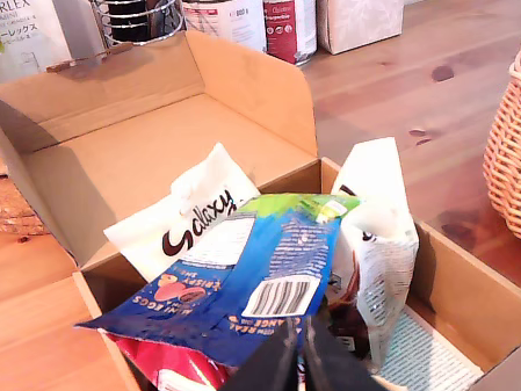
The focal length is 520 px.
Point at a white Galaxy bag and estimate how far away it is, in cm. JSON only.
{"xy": [187, 226], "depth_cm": 35.0}
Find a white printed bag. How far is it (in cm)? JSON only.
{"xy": [378, 241], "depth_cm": 29.6}
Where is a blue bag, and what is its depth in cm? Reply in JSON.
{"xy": [240, 284], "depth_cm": 26.4}
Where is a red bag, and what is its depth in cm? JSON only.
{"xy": [175, 370], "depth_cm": 22.4}
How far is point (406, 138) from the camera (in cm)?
53.7
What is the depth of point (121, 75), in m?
0.51
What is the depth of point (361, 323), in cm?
30.7
